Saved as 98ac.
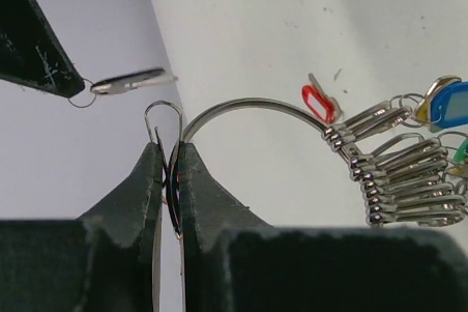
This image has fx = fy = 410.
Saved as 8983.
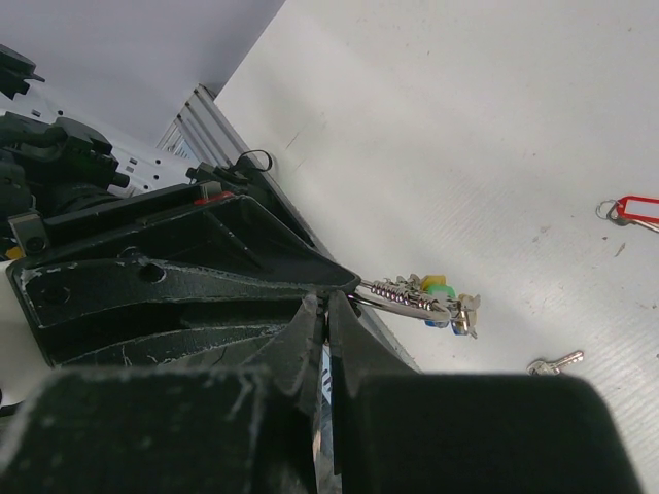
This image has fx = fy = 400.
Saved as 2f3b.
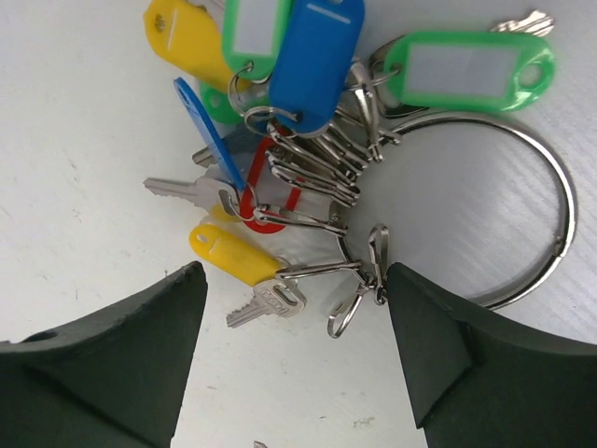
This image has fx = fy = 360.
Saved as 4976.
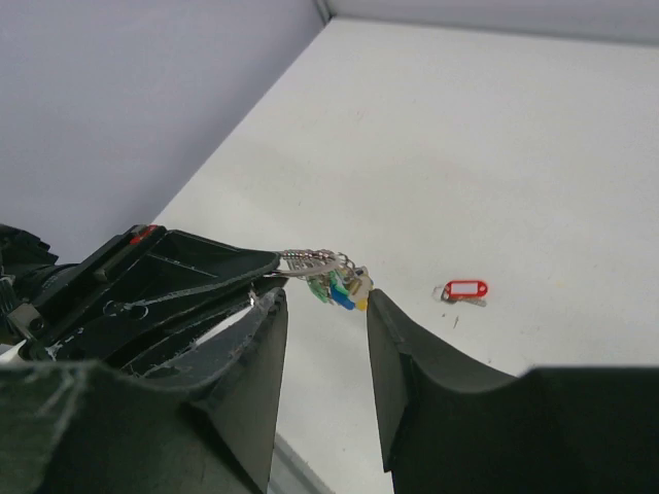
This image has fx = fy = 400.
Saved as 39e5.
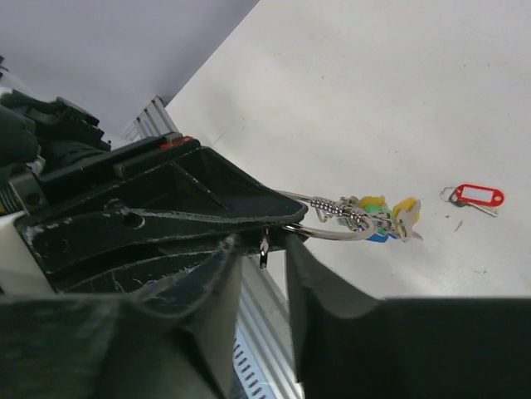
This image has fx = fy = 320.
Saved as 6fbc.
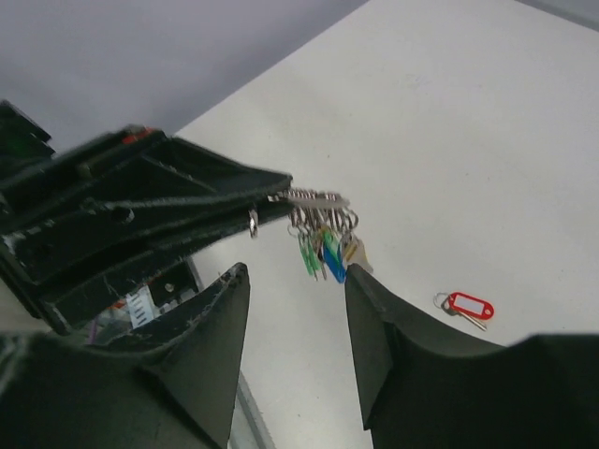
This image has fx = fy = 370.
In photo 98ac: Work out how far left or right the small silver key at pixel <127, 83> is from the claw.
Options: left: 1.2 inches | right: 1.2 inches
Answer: left: 1.2 inches
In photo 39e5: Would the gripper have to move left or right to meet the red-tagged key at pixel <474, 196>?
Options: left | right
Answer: right
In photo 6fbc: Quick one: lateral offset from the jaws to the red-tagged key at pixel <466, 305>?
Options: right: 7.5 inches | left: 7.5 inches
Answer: right: 7.5 inches
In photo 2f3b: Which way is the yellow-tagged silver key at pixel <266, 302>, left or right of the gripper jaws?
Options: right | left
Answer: left
